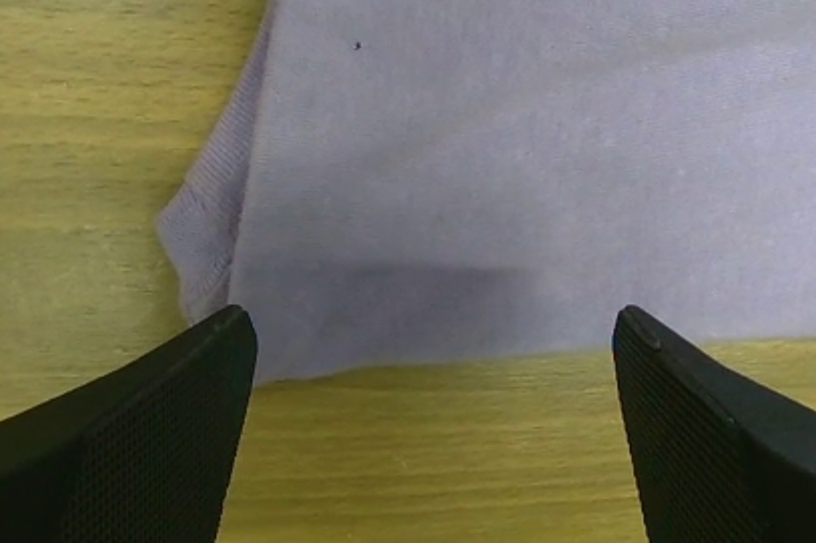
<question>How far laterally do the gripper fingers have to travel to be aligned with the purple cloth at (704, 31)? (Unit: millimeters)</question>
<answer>59 millimeters to the right</answer>
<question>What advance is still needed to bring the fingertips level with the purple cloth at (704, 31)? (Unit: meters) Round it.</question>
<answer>0.06 meters</answer>
